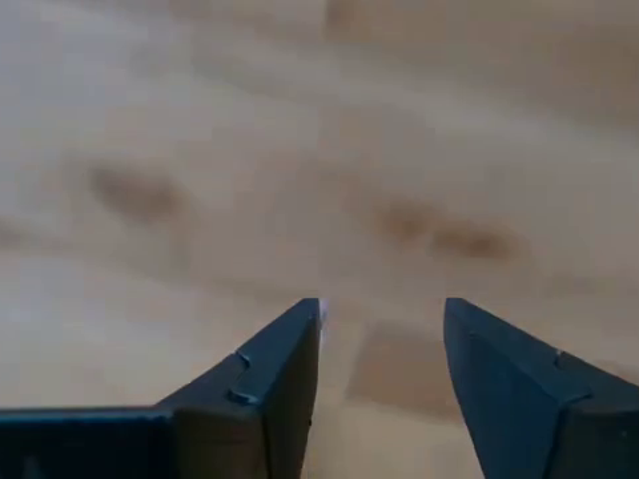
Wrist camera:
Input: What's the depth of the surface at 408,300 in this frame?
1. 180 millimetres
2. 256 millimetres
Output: 1.
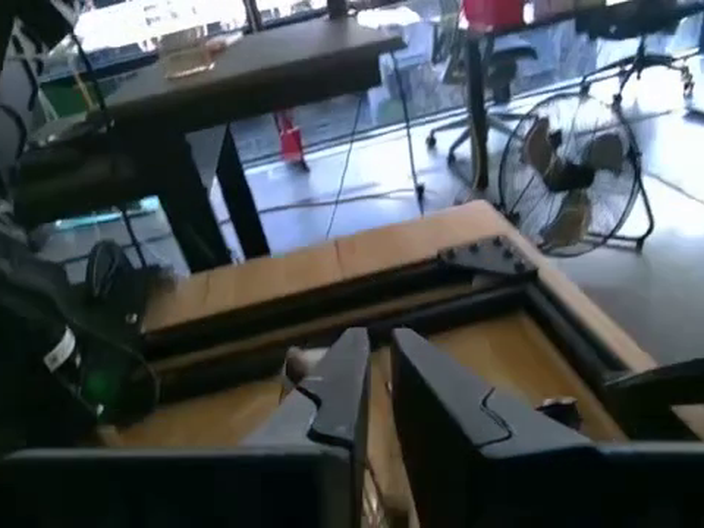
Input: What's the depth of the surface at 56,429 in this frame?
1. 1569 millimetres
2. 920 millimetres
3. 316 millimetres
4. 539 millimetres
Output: 3.
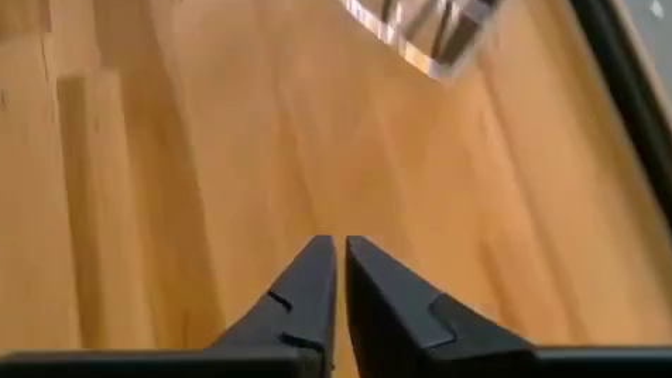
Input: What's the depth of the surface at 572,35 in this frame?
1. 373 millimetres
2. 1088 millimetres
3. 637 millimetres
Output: 1.
